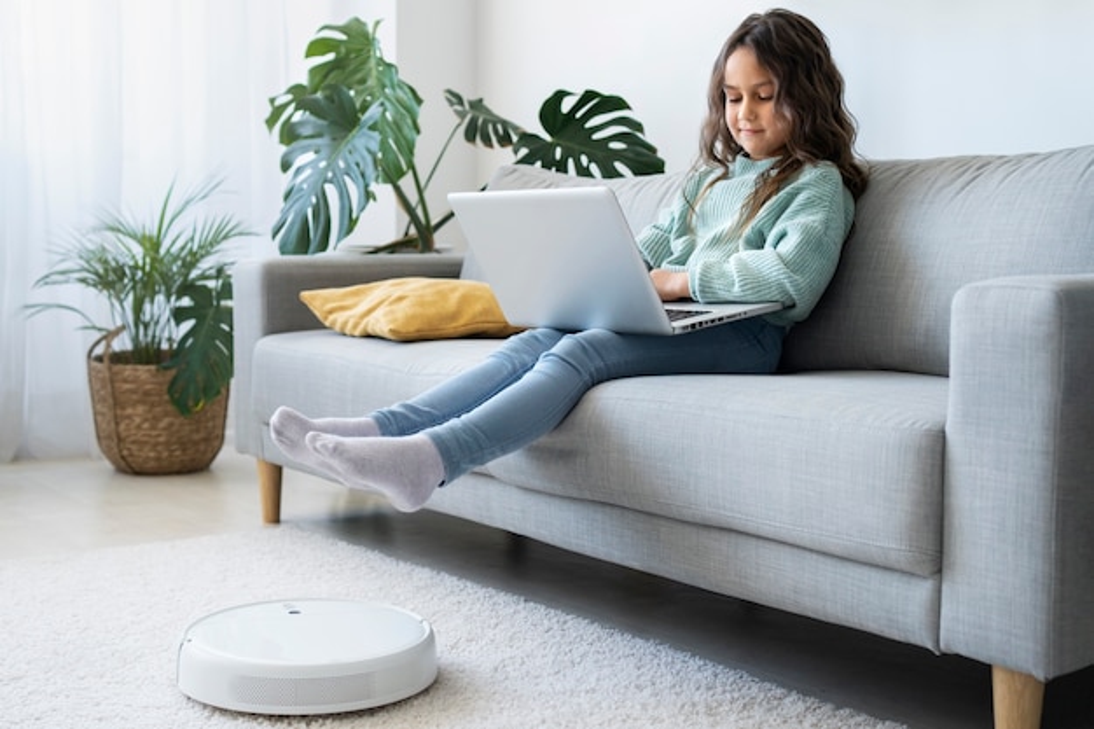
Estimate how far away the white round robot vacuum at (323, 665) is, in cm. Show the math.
Opposite edges: (176, 658), (438, 657)
Real size ≈ 33.9 cm
Size in pixels = sqrt((438 - 176)^2 + (658 - 657)^2) = 262 px
Focal length ≈ 1440 px
Distance from the camera = focal length * real size / size in pixels = 1440 * 33.9 / 262 = 186.3 cm
